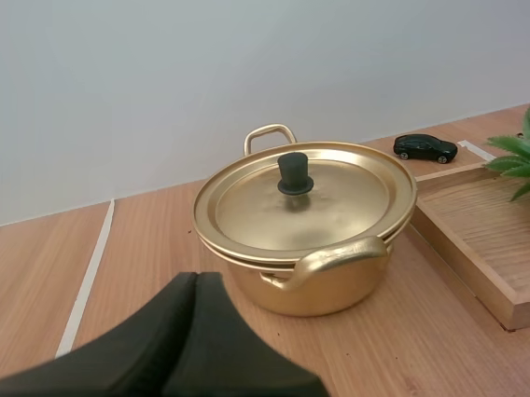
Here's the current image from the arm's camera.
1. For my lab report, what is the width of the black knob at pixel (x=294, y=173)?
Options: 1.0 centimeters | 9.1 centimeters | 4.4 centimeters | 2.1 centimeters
2.1 centimeters
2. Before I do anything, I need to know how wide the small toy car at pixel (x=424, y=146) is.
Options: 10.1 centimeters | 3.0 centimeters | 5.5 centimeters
3.0 centimeters
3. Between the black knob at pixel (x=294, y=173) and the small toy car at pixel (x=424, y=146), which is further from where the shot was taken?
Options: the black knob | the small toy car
the small toy car
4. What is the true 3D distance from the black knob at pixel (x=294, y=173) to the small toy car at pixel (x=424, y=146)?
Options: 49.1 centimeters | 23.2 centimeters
23.2 centimeters
